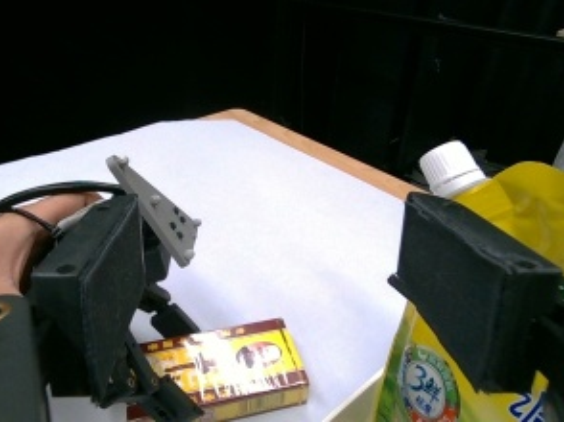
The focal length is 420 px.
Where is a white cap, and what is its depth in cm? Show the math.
Position in the image: (449, 167)
Edges: (438, 146), (462, 190)
Size in the image = √((462 − 438)² + (190 − 146)²) = 50 px
Actual size ≈ 2.1 cm
Depth = focal length × actual size ÷ size in the image = 420 × 2.1 ÷ 50 = 17.6 cm
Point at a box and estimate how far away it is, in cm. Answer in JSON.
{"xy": [235, 365], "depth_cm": 28.9}
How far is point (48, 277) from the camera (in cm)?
6.5
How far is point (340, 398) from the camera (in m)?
0.293
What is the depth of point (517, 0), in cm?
164.1
